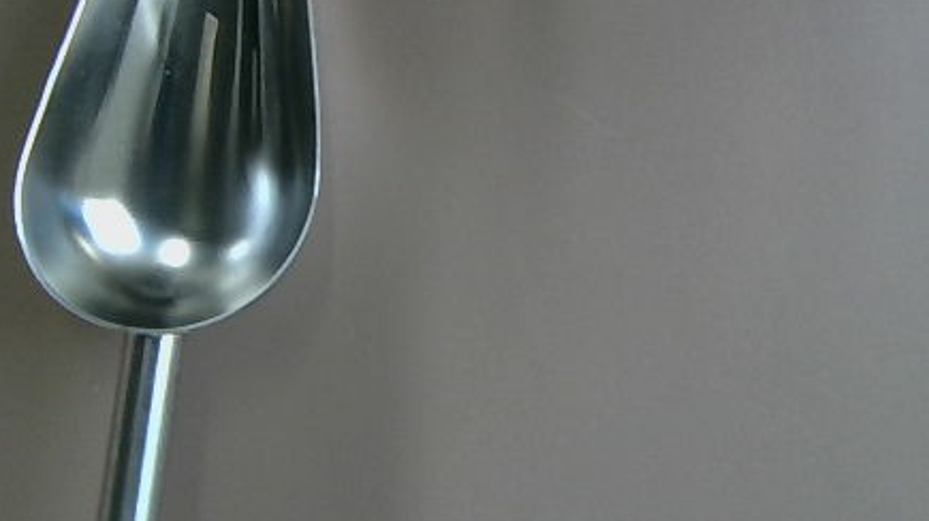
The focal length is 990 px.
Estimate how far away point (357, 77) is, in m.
0.354
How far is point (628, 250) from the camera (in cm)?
35.3
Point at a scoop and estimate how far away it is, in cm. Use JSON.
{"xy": [167, 171], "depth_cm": 33.5}
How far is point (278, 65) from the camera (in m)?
0.340
